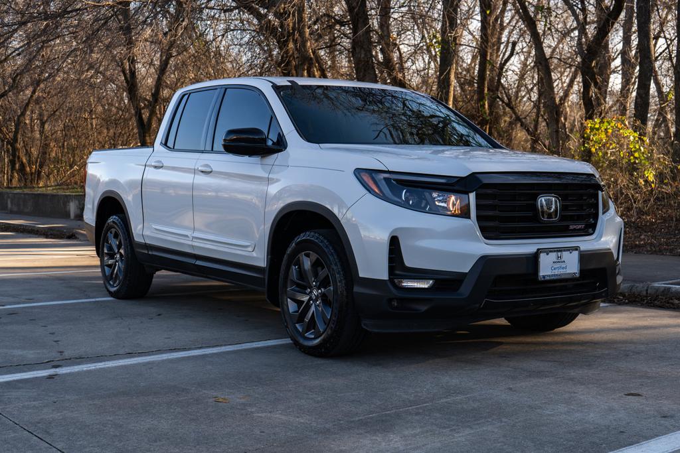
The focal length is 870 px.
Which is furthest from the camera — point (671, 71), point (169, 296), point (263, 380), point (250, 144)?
point (671, 71)

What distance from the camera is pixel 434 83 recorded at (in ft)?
62.2

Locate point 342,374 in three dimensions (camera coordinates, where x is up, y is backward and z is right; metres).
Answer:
(-0.94, -5.52, 0.01)

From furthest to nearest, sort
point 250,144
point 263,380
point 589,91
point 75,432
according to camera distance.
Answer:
1. point 589,91
2. point 250,144
3. point 263,380
4. point 75,432

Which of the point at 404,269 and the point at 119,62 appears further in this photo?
the point at 119,62

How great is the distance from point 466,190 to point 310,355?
1.61 metres

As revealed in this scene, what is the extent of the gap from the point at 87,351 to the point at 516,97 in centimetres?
2097

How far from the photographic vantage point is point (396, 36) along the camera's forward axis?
16172 millimetres

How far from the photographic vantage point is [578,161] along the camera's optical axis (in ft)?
20.6

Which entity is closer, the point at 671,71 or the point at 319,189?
the point at 319,189

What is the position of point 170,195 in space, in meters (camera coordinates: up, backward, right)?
(0.27, -7.61, -1.47)

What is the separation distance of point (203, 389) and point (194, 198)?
2.45 metres

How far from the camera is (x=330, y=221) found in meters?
5.89

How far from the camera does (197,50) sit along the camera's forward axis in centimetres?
1770

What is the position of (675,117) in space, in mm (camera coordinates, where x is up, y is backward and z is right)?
(1890, -15164, 5814)

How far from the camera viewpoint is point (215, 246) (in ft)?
23.1

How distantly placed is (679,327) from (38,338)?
5058 millimetres

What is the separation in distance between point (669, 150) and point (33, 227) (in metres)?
12.5

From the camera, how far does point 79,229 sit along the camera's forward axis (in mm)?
17516

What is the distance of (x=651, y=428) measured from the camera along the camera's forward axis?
4.29 meters

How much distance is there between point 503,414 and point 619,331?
8.91 feet

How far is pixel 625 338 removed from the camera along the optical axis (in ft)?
21.8

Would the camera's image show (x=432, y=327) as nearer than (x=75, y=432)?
No
